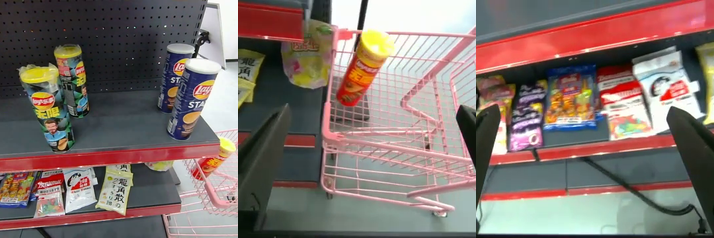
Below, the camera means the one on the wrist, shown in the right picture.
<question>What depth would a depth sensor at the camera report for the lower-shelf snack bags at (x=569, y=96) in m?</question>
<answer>0.698 m</answer>
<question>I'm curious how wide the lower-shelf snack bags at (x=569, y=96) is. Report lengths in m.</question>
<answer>0.161 m</answer>
